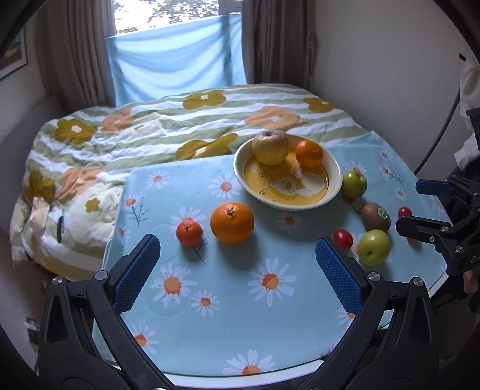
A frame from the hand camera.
grip width for the small tangerine @ (189, 232) (cm):
3.9
the small tangerine @ (189, 232) depth from viewpoint (cm):
24.0
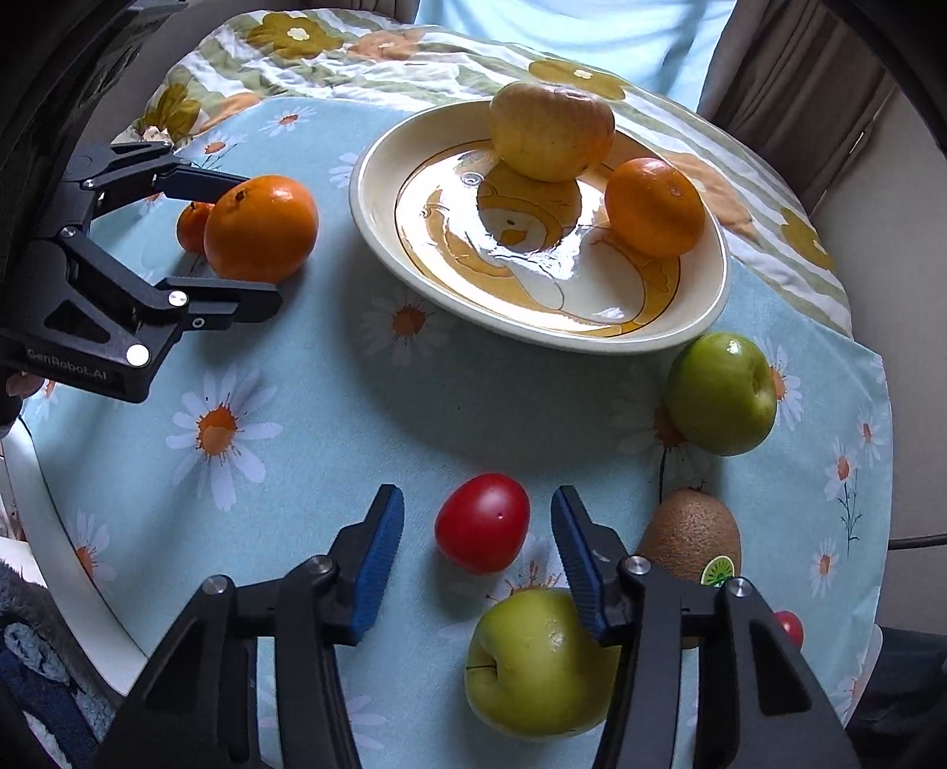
the green apple @ (722, 392) depth from viewpoint (cm):
11.1
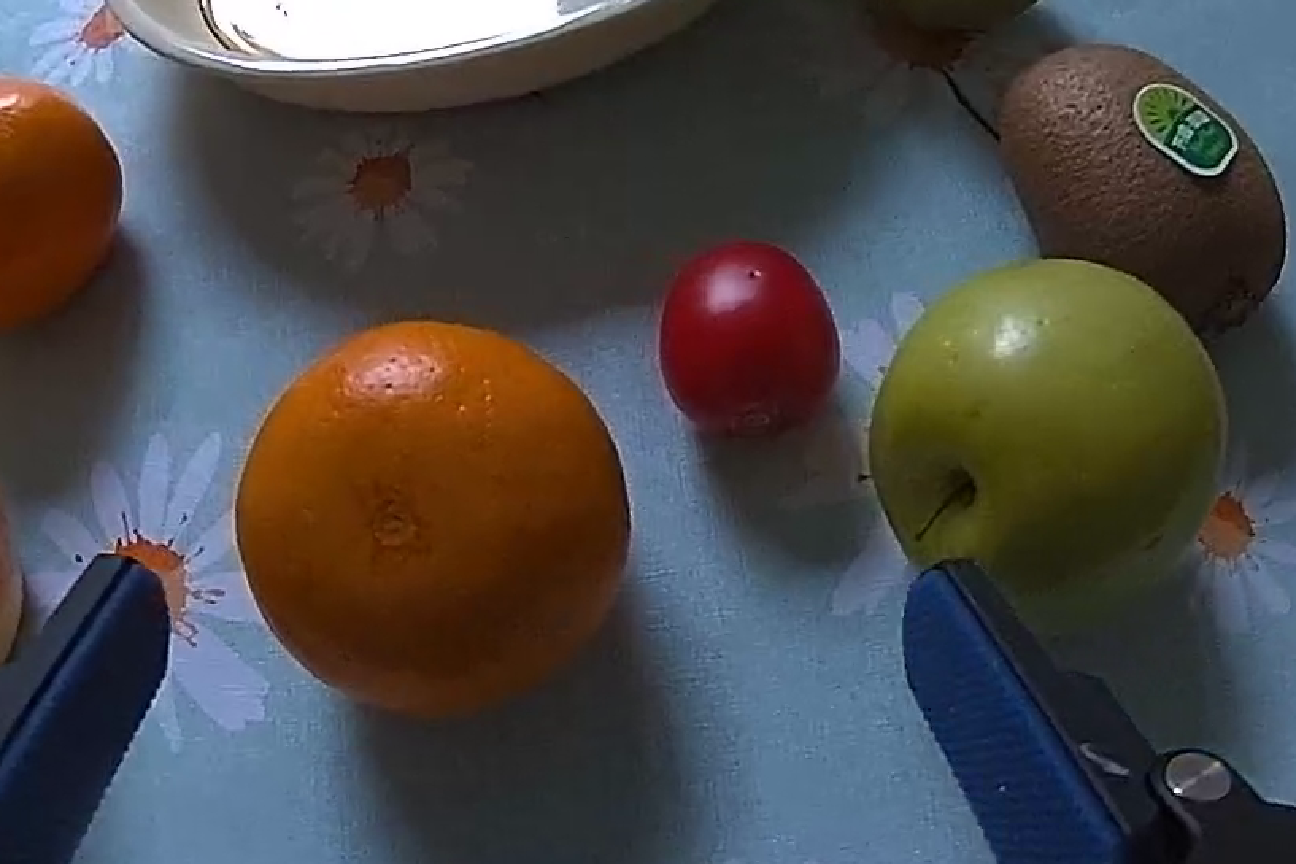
the green apple @ (1047, 437) depth from viewpoint (cm):
10.8
